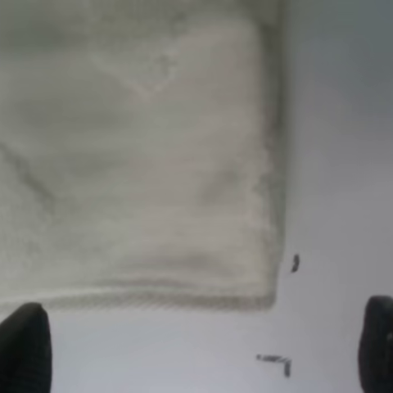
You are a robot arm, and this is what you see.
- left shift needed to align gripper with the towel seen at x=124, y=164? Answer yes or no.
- yes
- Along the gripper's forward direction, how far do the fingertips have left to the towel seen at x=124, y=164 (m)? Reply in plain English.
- Along the gripper's pointing direction, the towel seen at x=124, y=164 lies ahead of the fingertips by 0.040 m.
